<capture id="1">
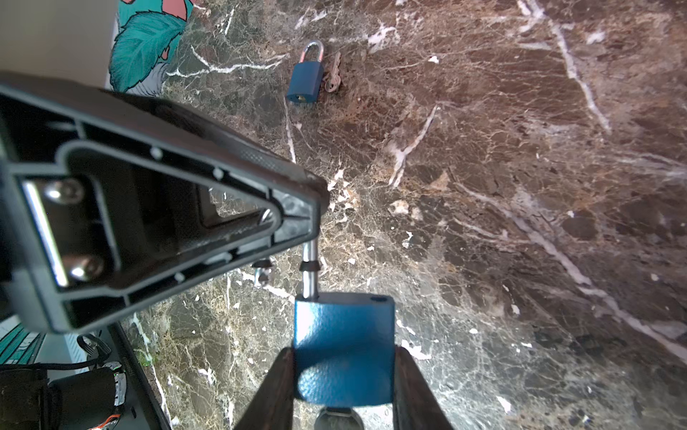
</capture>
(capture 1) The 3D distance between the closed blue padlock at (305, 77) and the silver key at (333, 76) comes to 0.030 m.
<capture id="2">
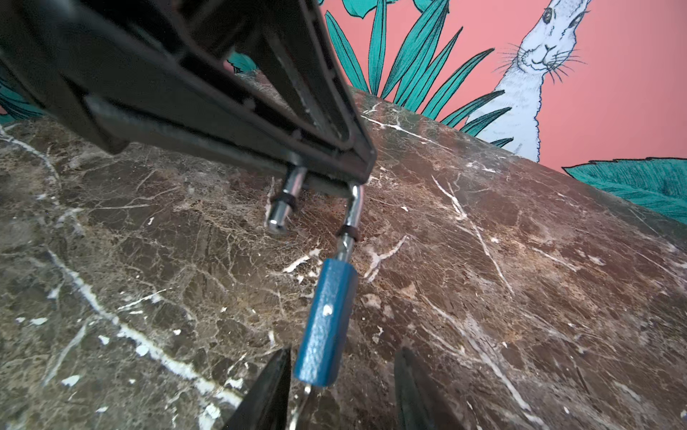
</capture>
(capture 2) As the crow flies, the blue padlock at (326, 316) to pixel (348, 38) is 0.609 m.
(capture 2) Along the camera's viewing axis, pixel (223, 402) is 0.147 m out.
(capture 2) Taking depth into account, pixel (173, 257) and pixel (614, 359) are 0.370 m apart.
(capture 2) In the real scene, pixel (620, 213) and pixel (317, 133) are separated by 0.458 m, point to point.
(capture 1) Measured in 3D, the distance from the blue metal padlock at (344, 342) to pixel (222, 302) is 0.240 m.
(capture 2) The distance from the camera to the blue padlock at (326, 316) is 0.074 m.
